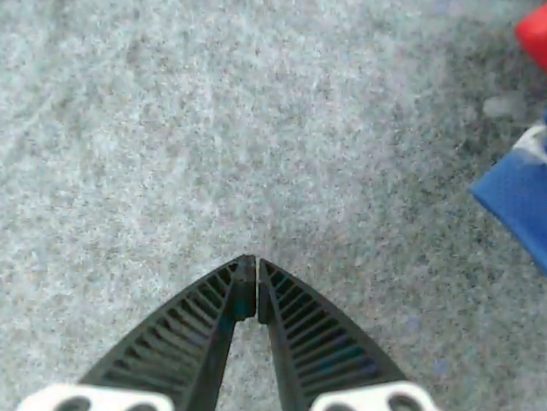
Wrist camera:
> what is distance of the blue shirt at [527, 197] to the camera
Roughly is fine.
9 centimeters
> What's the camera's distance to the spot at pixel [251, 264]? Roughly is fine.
13 centimeters
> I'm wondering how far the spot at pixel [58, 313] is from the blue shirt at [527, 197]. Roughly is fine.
14 centimeters
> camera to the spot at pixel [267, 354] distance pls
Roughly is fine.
13 centimeters
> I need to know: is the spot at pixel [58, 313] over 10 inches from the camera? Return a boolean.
false
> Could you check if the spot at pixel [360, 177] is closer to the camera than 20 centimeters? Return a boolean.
true
